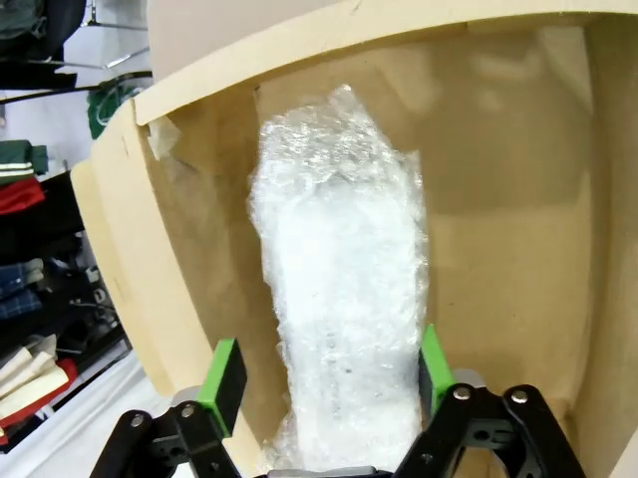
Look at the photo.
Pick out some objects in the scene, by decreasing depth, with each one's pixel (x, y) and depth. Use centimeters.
1. dark green cloth: [103, 105], 119.6 cm
2. white cloth: [69, 444], 102.6 cm
3. red cloth: [20, 195], 75.8 cm

